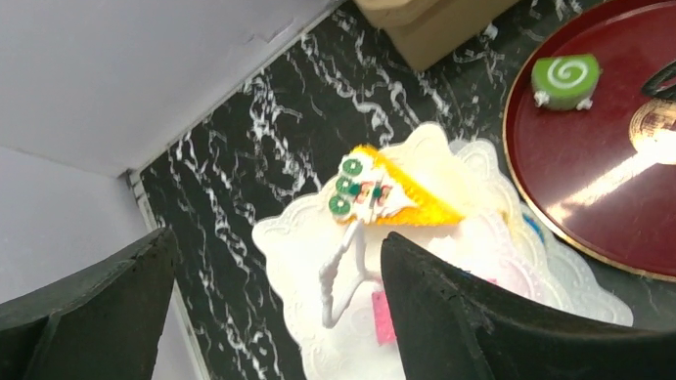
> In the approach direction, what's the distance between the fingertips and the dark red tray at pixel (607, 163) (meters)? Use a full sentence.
The dark red tray lies ahead of the gripper tips, along the gripper axis, by 0.211 metres.
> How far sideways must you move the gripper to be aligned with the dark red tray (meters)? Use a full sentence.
To line the gripper up with the dark red tray, it needs to move 0.335 metres right.
